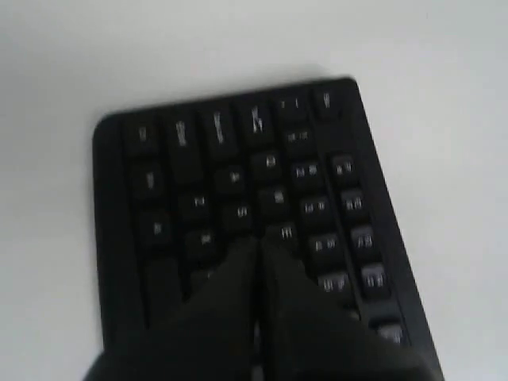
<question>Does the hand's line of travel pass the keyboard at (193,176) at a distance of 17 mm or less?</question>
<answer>no</answer>
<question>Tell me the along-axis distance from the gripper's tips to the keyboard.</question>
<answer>Approx. 76 mm.</answer>
